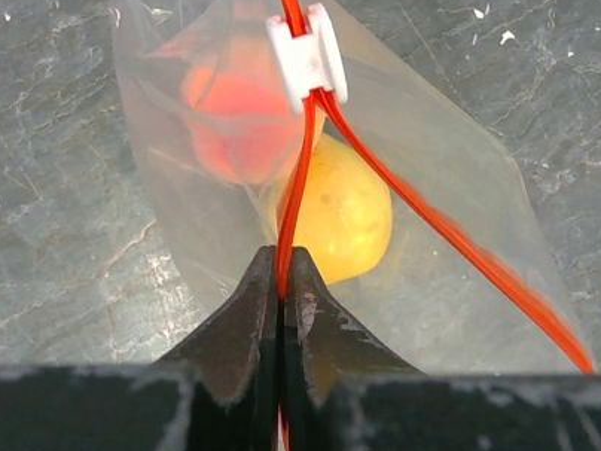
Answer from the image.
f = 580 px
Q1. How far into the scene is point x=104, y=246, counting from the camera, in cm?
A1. Approx. 37.9 centimetres.

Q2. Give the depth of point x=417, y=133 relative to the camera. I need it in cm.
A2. Approx. 38.6 centimetres.

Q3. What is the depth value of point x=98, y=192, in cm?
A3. Approx. 37.6 centimetres.

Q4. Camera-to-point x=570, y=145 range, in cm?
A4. Approx. 39.7 centimetres.

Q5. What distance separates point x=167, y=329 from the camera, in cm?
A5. Approx. 38.7 centimetres.

